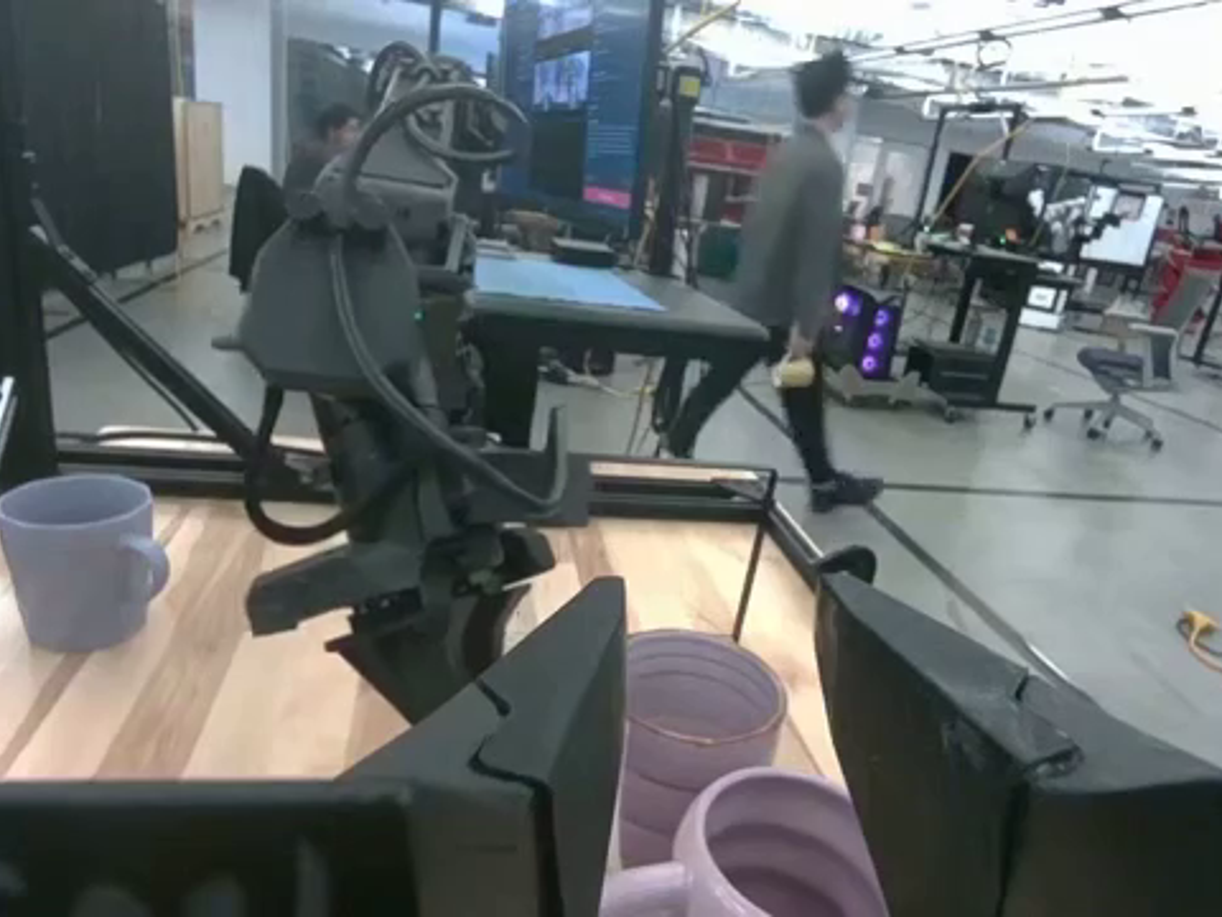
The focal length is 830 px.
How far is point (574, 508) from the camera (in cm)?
37.1
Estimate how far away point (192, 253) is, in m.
4.87
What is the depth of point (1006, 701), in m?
0.07
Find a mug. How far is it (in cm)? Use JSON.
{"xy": [87, 561], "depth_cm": 51.9}
